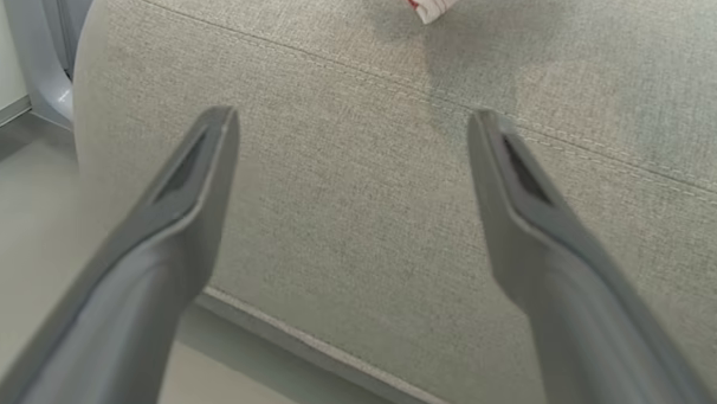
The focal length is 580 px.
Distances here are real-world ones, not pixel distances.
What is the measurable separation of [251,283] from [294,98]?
6.10 inches

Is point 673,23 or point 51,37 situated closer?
point 673,23

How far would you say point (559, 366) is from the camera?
7.8 centimetres

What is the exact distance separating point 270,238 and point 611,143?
211 millimetres

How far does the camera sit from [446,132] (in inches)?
12.26

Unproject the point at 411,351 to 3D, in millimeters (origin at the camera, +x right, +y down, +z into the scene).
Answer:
(34, 95, 399)

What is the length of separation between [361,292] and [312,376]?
0.20m

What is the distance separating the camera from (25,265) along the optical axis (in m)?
0.58

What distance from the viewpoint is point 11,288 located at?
567 mm

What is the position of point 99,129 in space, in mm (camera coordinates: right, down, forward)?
(-186, -51, 407)

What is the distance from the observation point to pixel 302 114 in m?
0.33

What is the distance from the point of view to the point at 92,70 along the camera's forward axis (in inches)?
15.40

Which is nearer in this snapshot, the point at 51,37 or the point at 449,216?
the point at 449,216

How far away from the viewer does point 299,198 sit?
353 millimetres

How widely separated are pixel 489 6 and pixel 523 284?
0.29m

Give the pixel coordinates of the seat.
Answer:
(619, 68)

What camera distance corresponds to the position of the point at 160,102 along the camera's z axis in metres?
0.36
